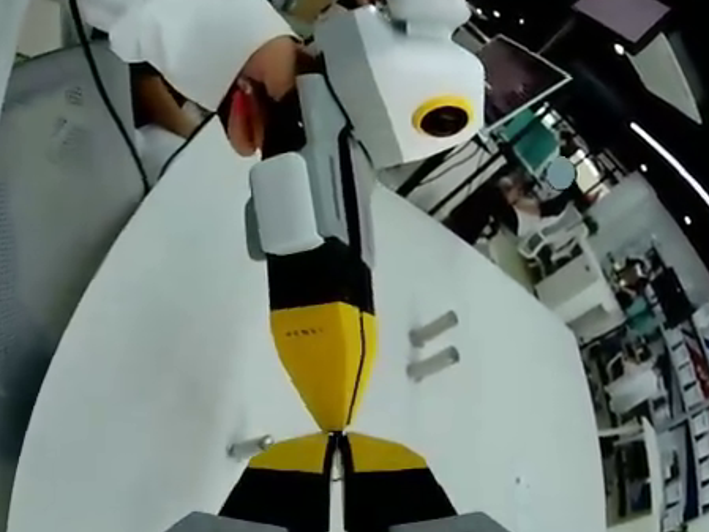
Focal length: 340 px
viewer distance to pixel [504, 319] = 0.624 metres
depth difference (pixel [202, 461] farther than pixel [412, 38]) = 0.087 metres
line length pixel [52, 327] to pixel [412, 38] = 0.310 metres
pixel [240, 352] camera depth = 0.268 metres
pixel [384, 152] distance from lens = 0.158 metres
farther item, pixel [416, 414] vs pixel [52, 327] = Pixel [416, 414]
